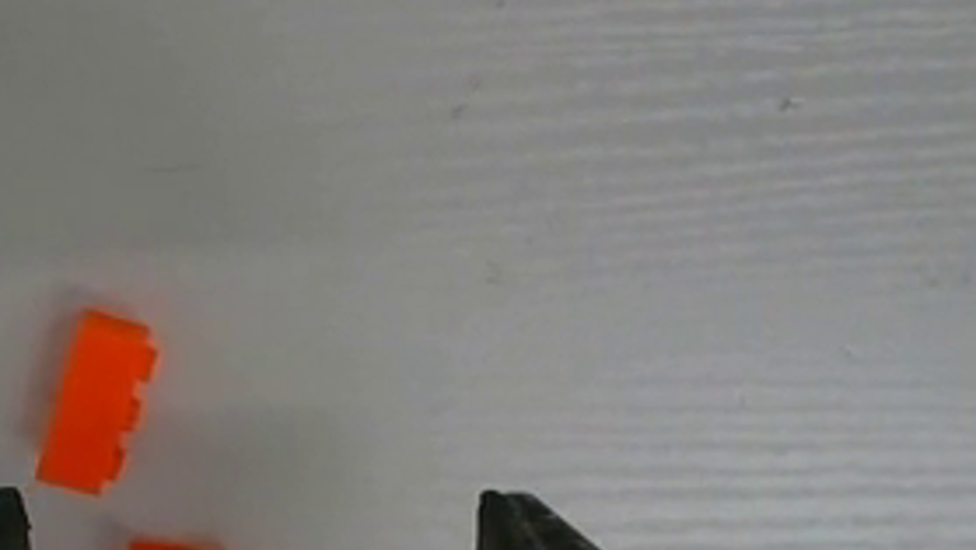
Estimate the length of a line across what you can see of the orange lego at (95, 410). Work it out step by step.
Physical span ~ 2.5 cm
Endpoints: (73, 487), (123, 319)
Apparent span = sqrt((123 - 73)**2 + (487 - 319)**2) = 175 px
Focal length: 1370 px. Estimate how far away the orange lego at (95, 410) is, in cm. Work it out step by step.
Distance from the camera = focal length * physical span / apparent span = 1370 * 2.5 / 175 = 19.6 cm
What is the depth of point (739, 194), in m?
0.186
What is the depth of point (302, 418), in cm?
19.7
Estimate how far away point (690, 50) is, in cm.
17.9
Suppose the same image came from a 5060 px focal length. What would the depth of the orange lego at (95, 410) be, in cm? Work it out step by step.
Distance from the camera = focal length * physical span / apparent span = 5060 * 2.5 / 175 = 72.3 cm
